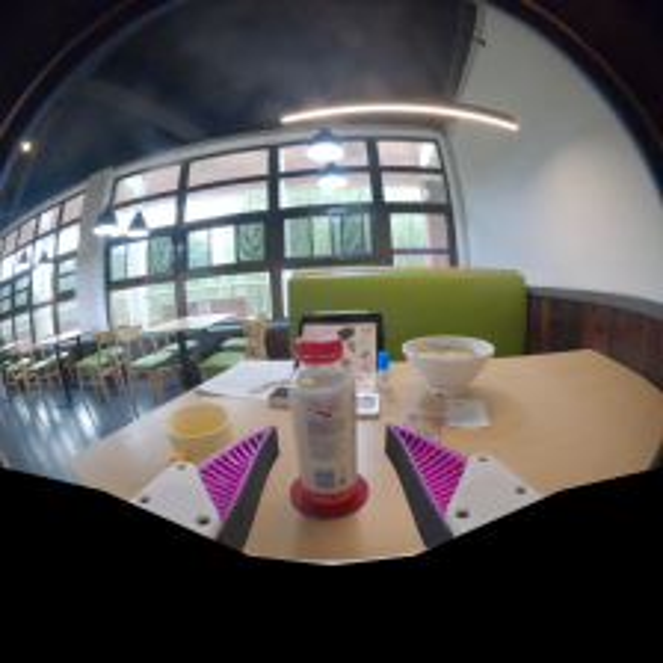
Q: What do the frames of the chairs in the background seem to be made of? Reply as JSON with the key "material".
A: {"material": "wood"}
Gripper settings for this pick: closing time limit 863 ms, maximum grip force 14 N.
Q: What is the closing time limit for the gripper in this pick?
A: 863 ms
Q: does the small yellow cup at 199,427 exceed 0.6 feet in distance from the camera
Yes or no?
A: Yes
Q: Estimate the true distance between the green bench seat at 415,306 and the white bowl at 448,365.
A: 2.8 feet
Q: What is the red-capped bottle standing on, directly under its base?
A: The bottle is standing on a round red disc on the table.
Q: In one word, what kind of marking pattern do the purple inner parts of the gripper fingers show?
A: Ribbed
